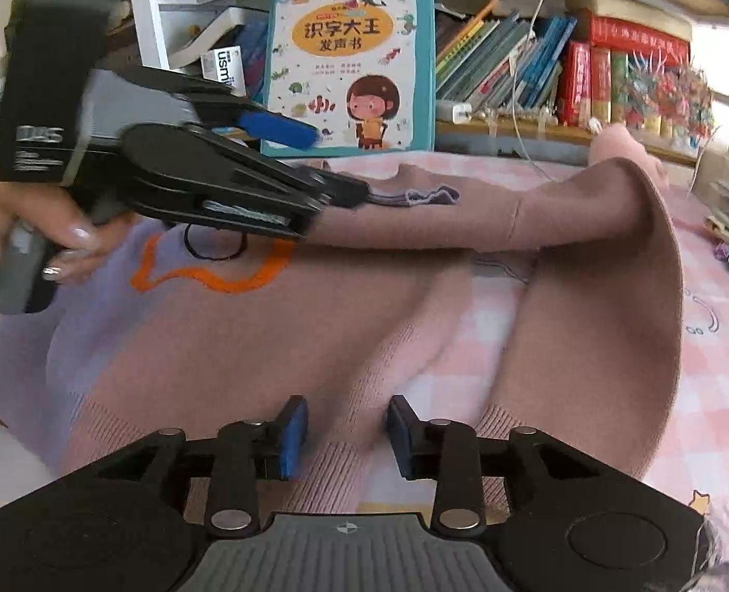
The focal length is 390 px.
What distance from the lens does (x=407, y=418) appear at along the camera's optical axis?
0.111 metres

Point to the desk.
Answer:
(721,363)

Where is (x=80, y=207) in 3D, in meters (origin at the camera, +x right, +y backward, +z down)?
(-0.126, -0.136, -0.042)

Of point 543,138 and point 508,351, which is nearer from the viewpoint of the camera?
point 508,351

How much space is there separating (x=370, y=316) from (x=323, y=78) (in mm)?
427

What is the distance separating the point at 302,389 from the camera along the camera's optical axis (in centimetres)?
15.8

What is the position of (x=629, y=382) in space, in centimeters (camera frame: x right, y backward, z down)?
(13.1, -15.5, 4.0)

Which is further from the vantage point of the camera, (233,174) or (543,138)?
(543,138)

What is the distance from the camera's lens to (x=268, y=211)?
151 mm

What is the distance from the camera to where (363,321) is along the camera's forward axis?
0.633 feet

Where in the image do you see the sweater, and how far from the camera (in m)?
[264,343], 0.185 m

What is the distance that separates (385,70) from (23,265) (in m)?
0.473

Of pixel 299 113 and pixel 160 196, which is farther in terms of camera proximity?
pixel 299 113

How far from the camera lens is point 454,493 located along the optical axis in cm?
6.3

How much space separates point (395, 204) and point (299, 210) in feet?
0.338

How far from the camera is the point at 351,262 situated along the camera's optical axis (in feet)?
0.840

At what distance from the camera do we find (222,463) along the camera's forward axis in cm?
7.2

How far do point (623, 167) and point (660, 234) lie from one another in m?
0.057

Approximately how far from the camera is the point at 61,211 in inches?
4.86
